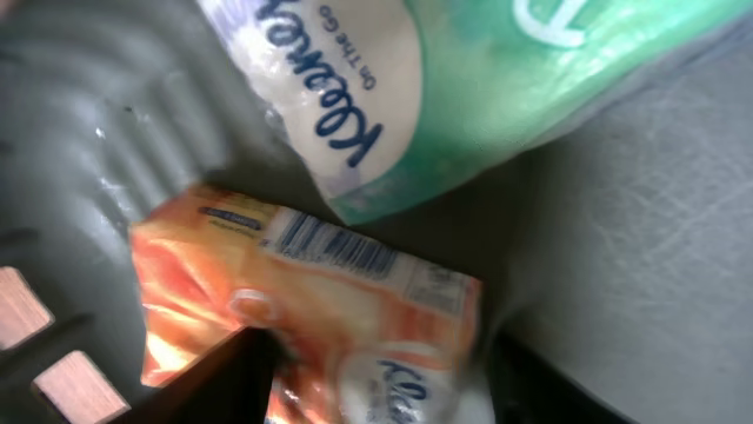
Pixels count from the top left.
Relative to the orange packet at (x=244, y=264), which way is the pale green packet at (x=417, y=87) in the photo: right or left?
Right.
camera frame: the location of the barcode at (x=314, y=242) relative to the pale green packet at (x=417, y=87), as left/right, up/down, forward/back distances? A rough figure will do.
0.02 metres to the left / 0.02 metres down / 0.03 metres forward.
Image-space vertical direction needed to move the orange packet at (x=244, y=264) onto the pale green packet at (x=417, y=87): up or down?
Up.
